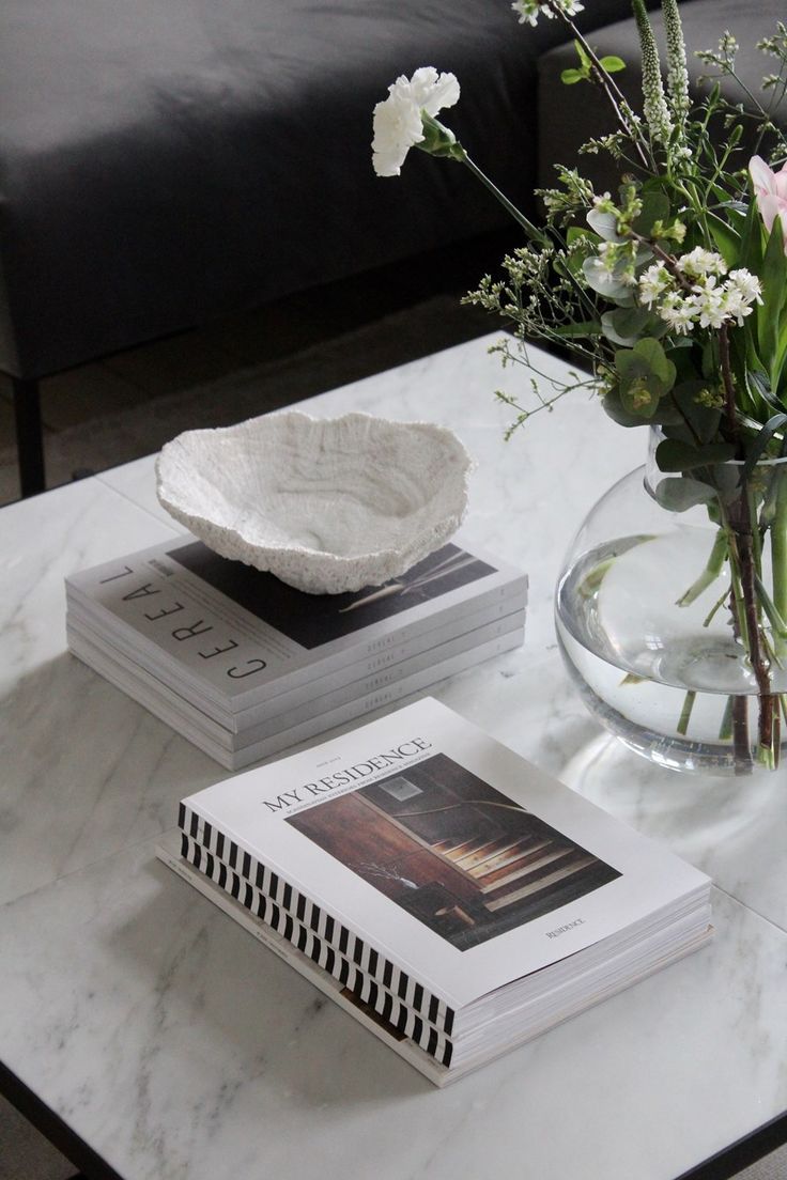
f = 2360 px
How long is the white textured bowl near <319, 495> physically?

0.22 meters.

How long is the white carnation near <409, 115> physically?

0.07 meters.

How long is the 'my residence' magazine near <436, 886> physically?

0.31 meters.

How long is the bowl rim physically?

0.20 meters.

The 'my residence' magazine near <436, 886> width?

0.19 meters.

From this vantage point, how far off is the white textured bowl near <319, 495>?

1.68 meters.

